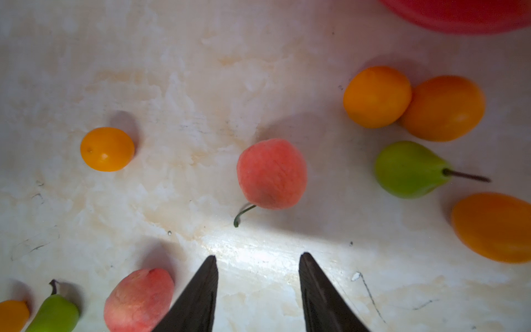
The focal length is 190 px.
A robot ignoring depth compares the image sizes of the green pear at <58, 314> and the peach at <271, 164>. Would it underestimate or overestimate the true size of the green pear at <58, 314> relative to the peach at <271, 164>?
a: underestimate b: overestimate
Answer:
a: underestimate
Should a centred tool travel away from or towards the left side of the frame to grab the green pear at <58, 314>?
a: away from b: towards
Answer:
b: towards
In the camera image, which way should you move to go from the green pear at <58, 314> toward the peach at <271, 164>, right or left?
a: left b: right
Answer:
b: right
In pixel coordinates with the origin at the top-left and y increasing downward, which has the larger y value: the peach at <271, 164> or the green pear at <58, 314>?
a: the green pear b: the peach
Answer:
a: the green pear
